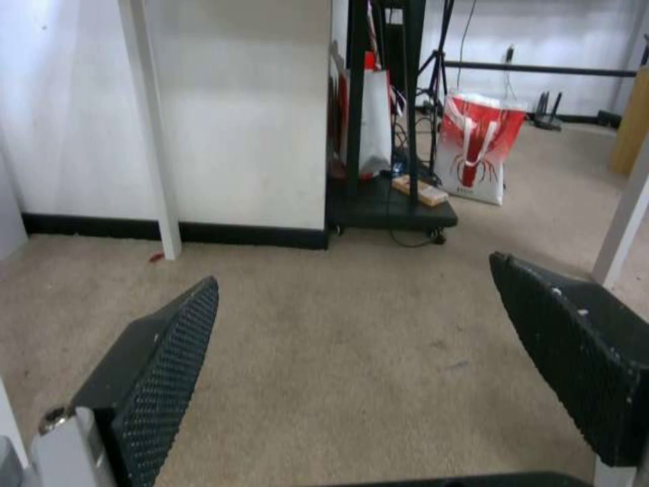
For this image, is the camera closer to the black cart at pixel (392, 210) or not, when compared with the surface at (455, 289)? Nope.
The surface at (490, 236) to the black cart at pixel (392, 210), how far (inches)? 14.2 in.
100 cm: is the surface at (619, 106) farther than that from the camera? Yep.
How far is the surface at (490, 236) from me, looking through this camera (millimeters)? 1109 mm.
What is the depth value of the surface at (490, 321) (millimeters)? 777 mm.
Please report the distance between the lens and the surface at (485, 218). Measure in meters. 1.214 m.
